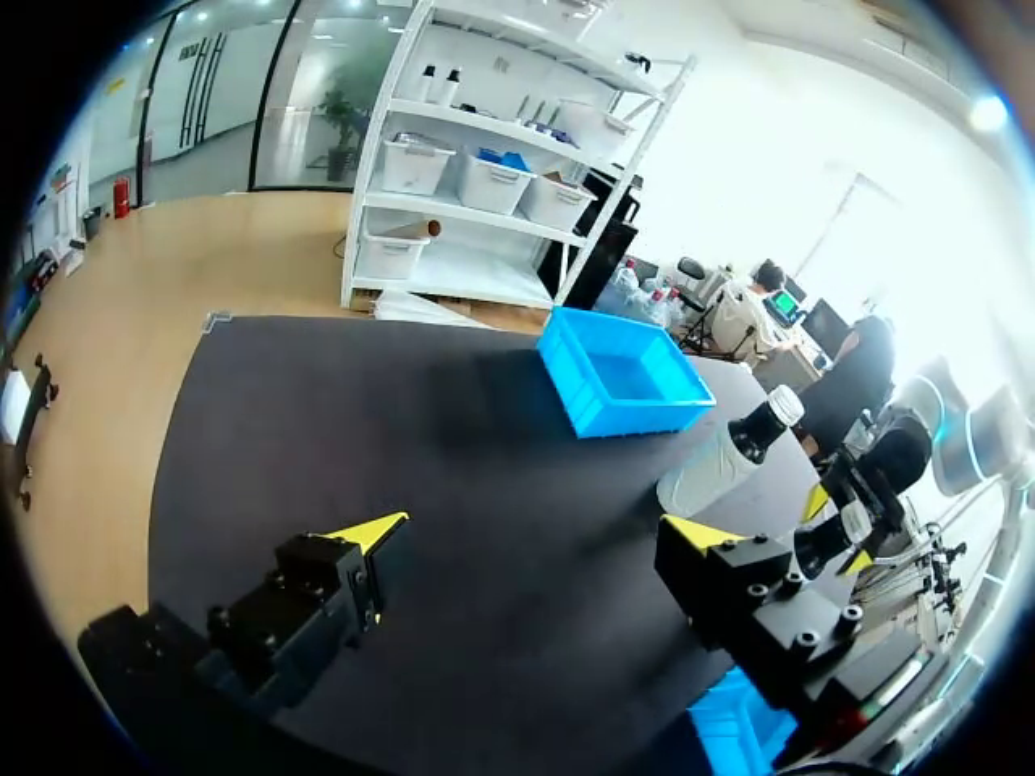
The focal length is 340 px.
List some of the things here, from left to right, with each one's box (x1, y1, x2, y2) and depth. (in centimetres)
- white metal shelf: [354, 242, 553, 310], 159.2 cm
- white storage bin: [356, 231, 430, 280], 129.7 cm
- white metal shelf: [365, 176, 585, 247], 118.2 cm
- white storage bin: [383, 134, 456, 196], 105.4 cm
- white metal shelf: [390, 99, 621, 176], 105.2 cm
- white storage bin: [458, 154, 535, 215], 118.5 cm
- white storage bin: [521, 176, 597, 231], 132.6 cm
- blue plastic bin: [539, 307, 715, 438], 51.1 cm
- white storage bin: [555, 99, 636, 162], 112.7 cm
- white bottle: [611, 259, 639, 299], 193.5 cm
- white bottle: [657, 385, 804, 517], 30.0 cm

